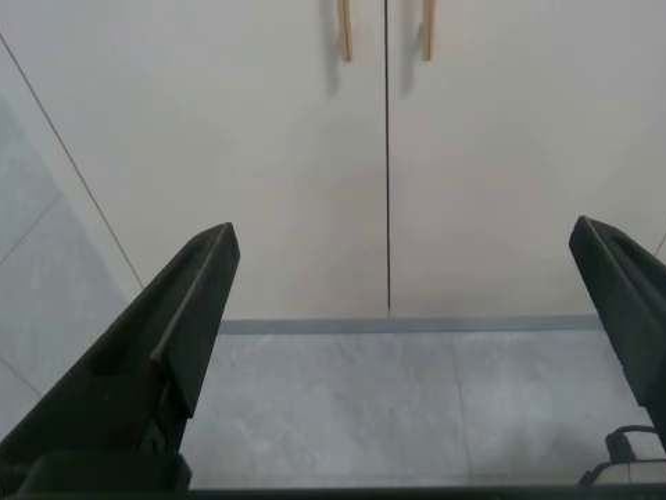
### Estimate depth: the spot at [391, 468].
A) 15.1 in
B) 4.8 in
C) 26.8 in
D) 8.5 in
C

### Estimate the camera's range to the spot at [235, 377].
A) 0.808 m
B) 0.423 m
A

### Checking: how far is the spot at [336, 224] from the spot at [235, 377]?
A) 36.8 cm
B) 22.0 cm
A

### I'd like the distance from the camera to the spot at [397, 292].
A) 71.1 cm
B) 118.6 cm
A

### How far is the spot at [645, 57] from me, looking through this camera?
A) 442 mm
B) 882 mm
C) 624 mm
A

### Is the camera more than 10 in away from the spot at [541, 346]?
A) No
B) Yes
B

